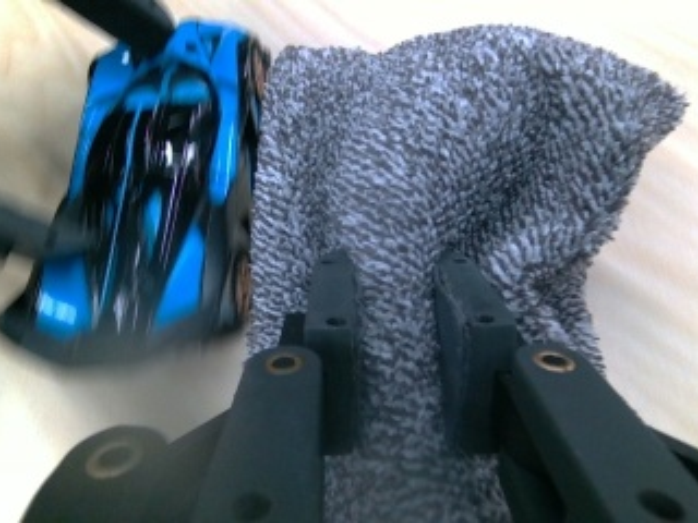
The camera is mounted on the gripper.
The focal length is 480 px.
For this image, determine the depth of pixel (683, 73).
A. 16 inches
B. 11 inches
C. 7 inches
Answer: C. 7 inches
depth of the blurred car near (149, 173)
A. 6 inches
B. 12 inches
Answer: A. 6 inches
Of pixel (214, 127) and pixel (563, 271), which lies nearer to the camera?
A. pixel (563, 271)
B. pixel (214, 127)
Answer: A. pixel (563, 271)
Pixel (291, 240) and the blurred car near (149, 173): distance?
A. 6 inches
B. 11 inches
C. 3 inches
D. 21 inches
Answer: C. 3 inches
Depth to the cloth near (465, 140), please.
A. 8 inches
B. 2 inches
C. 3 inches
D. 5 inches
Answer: C. 3 inches
